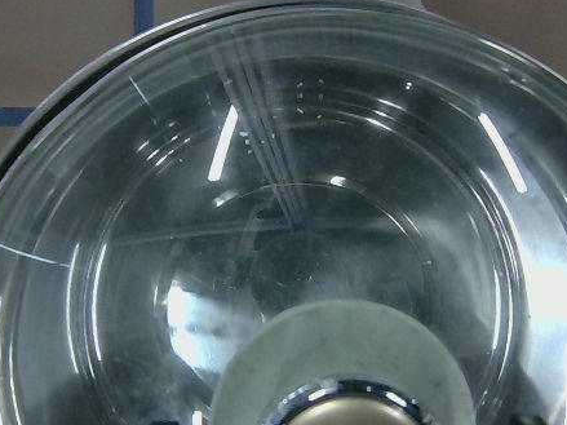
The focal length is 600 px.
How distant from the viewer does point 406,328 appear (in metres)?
0.15

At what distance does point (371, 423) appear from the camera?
128 mm

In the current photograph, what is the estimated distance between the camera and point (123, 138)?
0.20 m

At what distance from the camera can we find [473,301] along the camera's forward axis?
0.27 metres

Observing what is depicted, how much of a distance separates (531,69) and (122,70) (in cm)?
12.3

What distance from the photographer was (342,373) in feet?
0.44

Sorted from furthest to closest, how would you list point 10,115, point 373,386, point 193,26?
point 10,115
point 193,26
point 373,386

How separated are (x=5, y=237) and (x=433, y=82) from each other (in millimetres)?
145

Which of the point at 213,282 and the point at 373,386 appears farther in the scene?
the point at 213,282

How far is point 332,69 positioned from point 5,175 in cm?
10.7

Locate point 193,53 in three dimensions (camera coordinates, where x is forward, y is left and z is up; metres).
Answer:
(0.185, 0.028, 0.049)

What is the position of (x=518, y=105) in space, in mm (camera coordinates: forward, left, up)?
(193, -76, 35)

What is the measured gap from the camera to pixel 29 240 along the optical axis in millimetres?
196

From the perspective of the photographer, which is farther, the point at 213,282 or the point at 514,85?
the point at 213,282

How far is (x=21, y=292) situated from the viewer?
0.20m

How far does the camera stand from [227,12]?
7.16 inches

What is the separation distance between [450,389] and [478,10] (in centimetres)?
23.4

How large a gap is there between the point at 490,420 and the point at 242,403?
158 millimetres

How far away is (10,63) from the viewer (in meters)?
0.32

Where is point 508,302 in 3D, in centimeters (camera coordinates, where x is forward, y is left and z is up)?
(25.3, -9.6, -3.8)

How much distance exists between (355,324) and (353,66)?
9.1 cm

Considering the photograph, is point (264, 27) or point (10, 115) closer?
point (264, 27)

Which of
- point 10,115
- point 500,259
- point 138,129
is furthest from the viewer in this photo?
point 10,115
